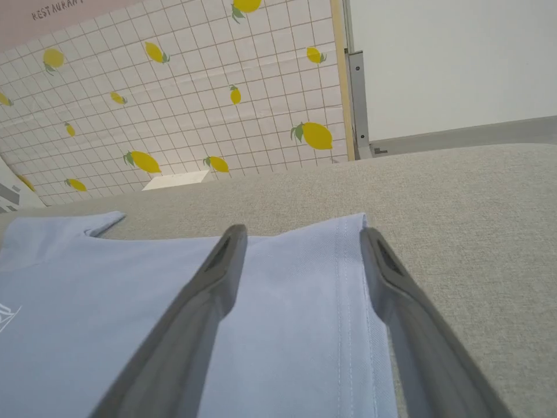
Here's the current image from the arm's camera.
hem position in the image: <348, 279>
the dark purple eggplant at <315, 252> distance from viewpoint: not in the image
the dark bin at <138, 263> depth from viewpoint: not in the image
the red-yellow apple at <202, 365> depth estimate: not in view
